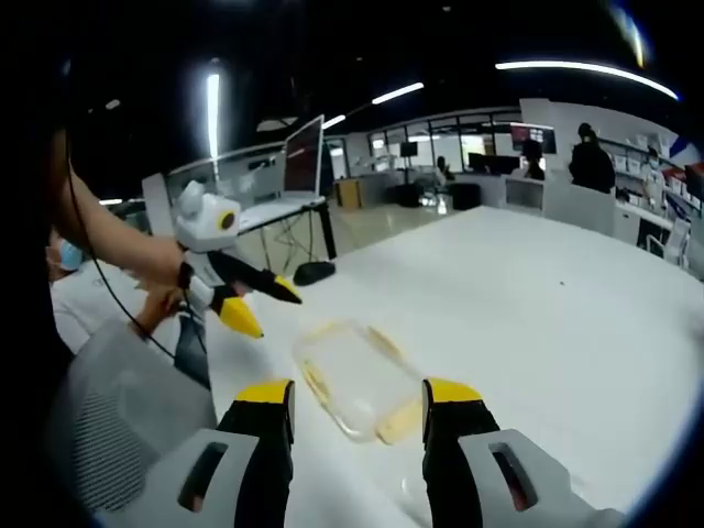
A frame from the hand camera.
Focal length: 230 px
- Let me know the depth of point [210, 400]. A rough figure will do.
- 9 in
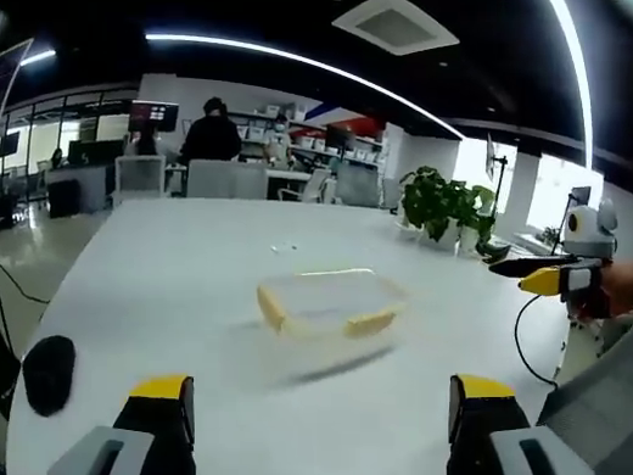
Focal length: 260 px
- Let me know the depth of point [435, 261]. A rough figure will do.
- 28 in
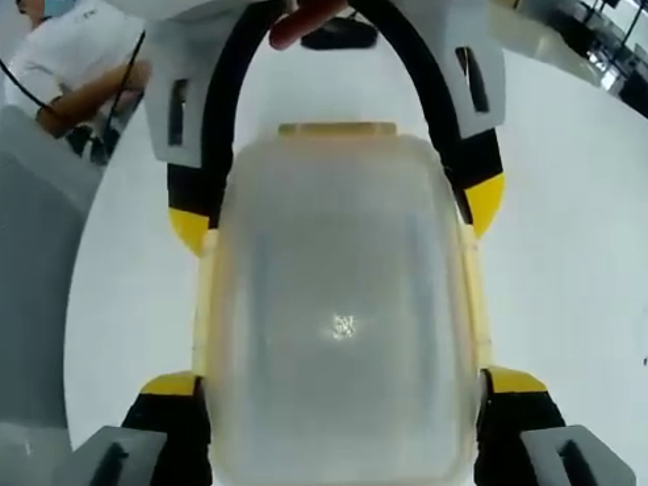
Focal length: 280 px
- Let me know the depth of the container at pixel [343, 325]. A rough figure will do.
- 6 in
